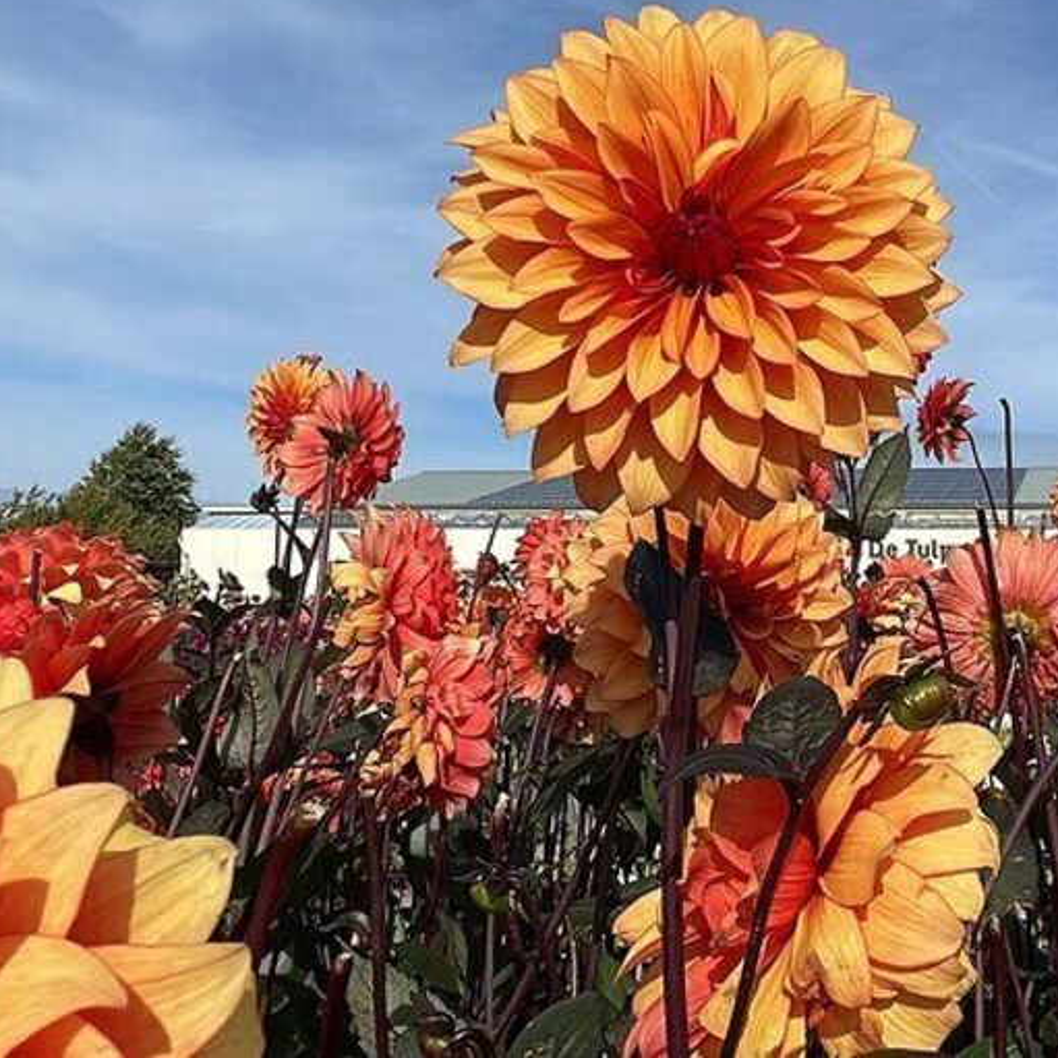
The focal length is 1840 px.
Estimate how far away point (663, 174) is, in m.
0.619
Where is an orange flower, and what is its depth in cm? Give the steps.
Pixel: (696, 259)
Edges: (568, 36), (808, 462)
Span in the image = √((808 - 568)² + (462 - 36)²) = 489 px
True span ≈ 16.3 cm
Distance = focal length · true span / span in the image = 1840 · 16.3 / 489 = 61.3 cm
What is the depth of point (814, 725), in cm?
53.8
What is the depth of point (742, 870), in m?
0.569
